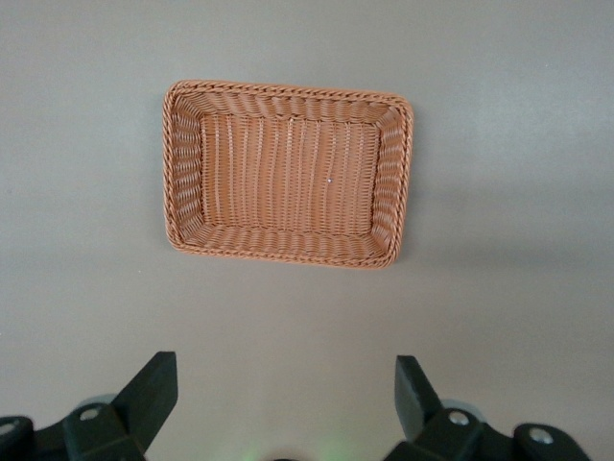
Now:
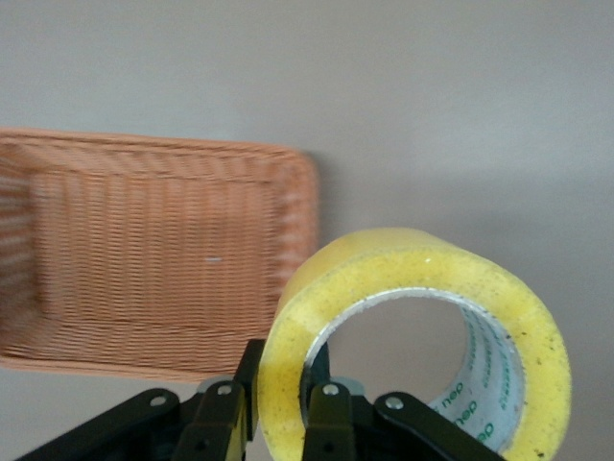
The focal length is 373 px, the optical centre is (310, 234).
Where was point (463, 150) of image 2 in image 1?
[514, 101]
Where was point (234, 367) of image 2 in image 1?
[342, 256]
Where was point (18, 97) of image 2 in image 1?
[195, 62]
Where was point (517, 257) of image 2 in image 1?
[551, 182]
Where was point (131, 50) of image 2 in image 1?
[277, 27]
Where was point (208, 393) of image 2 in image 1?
on the gripper
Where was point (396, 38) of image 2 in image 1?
[469, 18]
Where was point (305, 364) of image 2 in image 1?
moved
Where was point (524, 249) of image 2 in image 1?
[556, 176]
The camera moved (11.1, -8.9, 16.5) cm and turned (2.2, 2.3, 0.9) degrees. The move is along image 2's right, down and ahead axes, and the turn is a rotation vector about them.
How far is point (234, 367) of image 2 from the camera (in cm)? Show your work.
Match in image 1: (342, 256)
Lens distortion: small
With the camera's turn undone = (342, 256) rotated by (-2.2, -2.3, -0.9) degrees = (327, 270)
Parallax in y = 270 - 367 = -97 px
Pixels from centre = 270 - 234 = 36 px
Depth = (focal length * move down - pixels from centre * move ahead) / parallax = (373 * (-8.9) - 36 * 16.5) / (-97) = (-3319.7 - 594) / (-97) = -3913.7 / (-97) = 40.3 cm
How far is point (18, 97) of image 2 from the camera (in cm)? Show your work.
Match in image 1: (195, 62)
Lens distortion: small
With the camera's turn undone = (195, 62) rotated by (-2.2, -2.3, -0.9) degrees = (178, 79)
Parallax in x = 178 - 18 = 160 px
Pixels from centre = 178 - 310 = -132 px
Depth = (focal length * move right - pixels from centre * move ahead) / parallax = (373 * 11.1 - (-132) * 16.5) / 160 = (4140.3 - (-2178)) / 160 = 6318.3 / 160 = 39.5 cm
